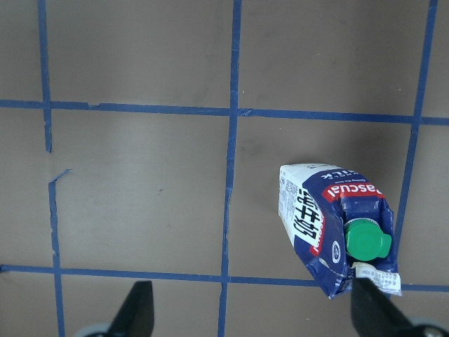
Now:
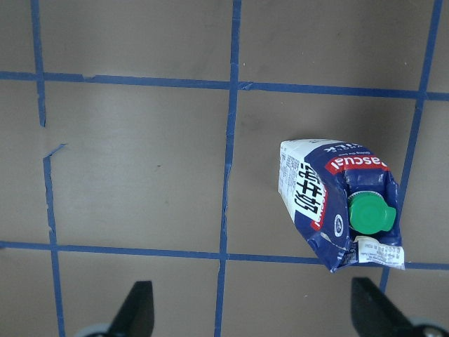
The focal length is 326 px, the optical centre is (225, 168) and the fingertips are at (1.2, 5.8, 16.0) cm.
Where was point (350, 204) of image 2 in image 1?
[347, 231]
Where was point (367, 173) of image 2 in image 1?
[362, 201]
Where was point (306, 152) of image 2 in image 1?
[304, 178]
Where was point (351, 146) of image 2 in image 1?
[347, 173]
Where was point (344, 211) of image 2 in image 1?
[341, 238]
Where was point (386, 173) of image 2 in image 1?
[381, 200]
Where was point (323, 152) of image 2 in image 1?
[320, 179]
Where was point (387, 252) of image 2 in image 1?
[384, 278]
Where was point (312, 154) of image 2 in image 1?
[310, 180]
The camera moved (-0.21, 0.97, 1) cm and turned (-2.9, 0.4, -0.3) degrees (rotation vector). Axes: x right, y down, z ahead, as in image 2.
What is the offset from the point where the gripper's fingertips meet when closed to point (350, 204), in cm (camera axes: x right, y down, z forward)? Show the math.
Match in image 1: (347, 231)
Lens distortion: small
Without the rotation = (347, 231) rotated by (2.9, -0.4, 0.3) degrees = (343, 215)
Disparity in y = 215 − 204 = 11 px
Pixels from centre = 215 − 168 = 47 px
Depth = (focal length × move down − pixels from centre × move ahead) ÷ disparity = (326 × 0.97 − 47 × 1) ÷ 11 = (316.22 − 47) ÷ 11 = 269.22 ÷ 11 = 24.5 cm
Right of the camera = (x − centre x) × depth ÷ focal length = (350 − 225) × 24.5 ÷ 326 = 9.4 cm
Down from the camera = (y − centre y) × depth ÷ focal length = (204 − 168) × 24.5 ÷ 326 = 2.7 cm
Offset = (right, down, depth) − fingertips = (9.4, 2.7, 24.5) − (1.2, 5.8, 16.0) = (8.2, -3.1, 8.5) cm
Between the fingers? no
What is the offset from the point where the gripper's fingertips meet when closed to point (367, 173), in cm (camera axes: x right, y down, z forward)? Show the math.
Match in image 1: (362, 201)
Lens distortion: small
Without the rotation = (362, 201) rotated by (2.9, -0.4, 0.3) degrees = (359, 185)
Disparity in y = 185 − 173 = 12 px
Pixels from centre = 185 − 168 = 17 px
Depth = (focal length × move down − pixels from centre × move ahead) ÷ disparity = (326 × 0.97 − 17 × 1) ÷ 12 = (316.22 − 17) ÷ 12 = 299.22 ÷ 12 = 24.9 cm
Right of the camera = (x − centre x) × depth ÷ focal length = (367 − 225) × 24.9 ÷ 326 = 10.8 cm
Down from the camera = (y − centre y) × depth ÷ focal length = (173 − 168) × 24.9 ÷ 326 = 0.4 cm
Offset = (right, down, depth) − fingertips = (10.8, 0.4, 24.9) − (1.2, 5.8, 16.0) = (9.6, -5.4, 8.9) cm
Between the fingers? no
